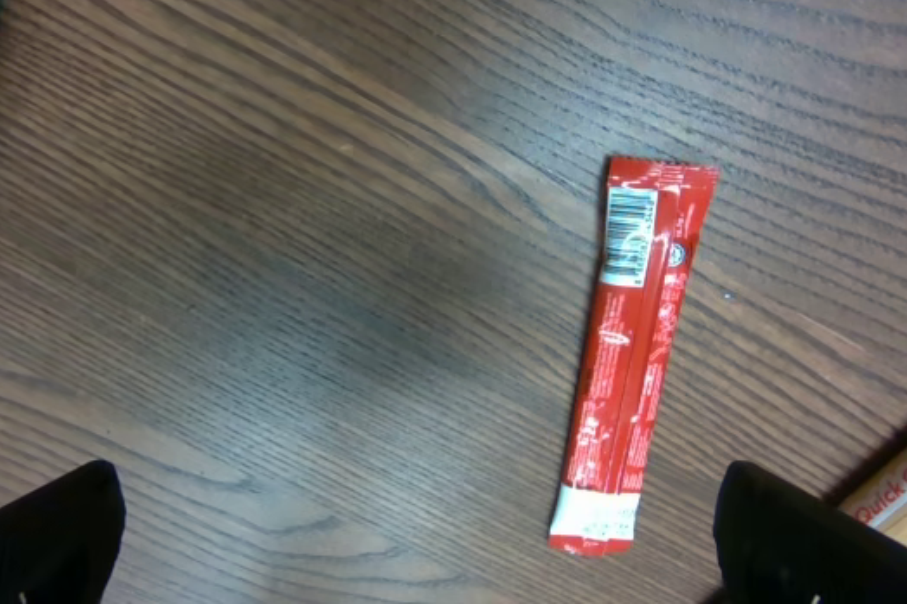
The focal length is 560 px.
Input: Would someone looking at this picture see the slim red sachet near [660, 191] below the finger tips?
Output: No
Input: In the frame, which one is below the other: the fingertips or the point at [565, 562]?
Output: The point at [565, 562]
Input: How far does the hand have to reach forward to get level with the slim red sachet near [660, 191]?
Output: About 113 millimeters
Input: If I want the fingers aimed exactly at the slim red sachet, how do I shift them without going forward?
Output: Right by 84 millimeters and up by 21 millimeters
